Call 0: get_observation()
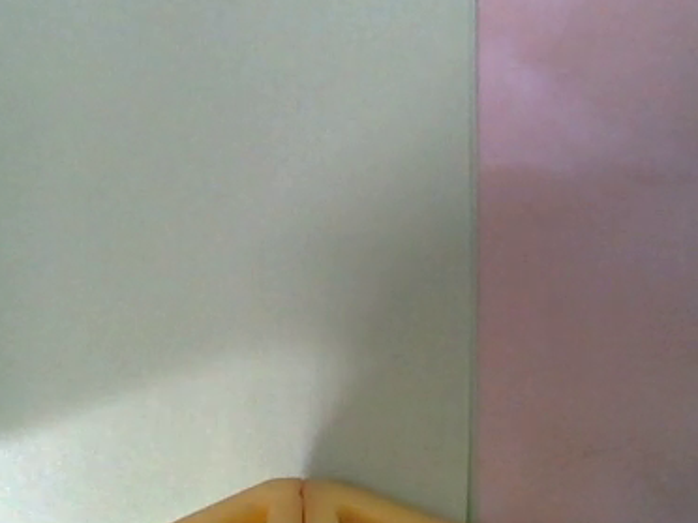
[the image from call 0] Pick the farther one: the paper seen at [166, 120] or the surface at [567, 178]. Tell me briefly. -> I'd go with the paper seen at [166, 120].
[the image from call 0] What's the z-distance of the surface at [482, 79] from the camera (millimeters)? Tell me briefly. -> Roughly 68 millimetres.
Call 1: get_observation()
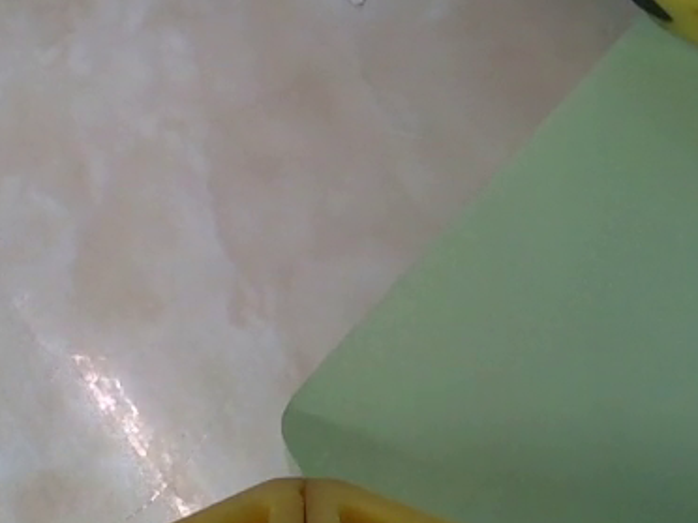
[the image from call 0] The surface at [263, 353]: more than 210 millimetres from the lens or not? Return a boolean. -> False
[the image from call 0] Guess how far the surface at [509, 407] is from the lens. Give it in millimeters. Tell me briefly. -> It's about 74 millimetres away.
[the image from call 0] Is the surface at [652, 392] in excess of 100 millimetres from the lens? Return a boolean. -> False
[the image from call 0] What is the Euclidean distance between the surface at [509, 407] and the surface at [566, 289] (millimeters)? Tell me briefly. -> 14 millimetres or so.
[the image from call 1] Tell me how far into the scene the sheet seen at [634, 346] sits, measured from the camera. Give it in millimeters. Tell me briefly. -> That's 121 millimetres.
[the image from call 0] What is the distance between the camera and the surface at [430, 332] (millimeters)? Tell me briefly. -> It's about 77 millimetres away.
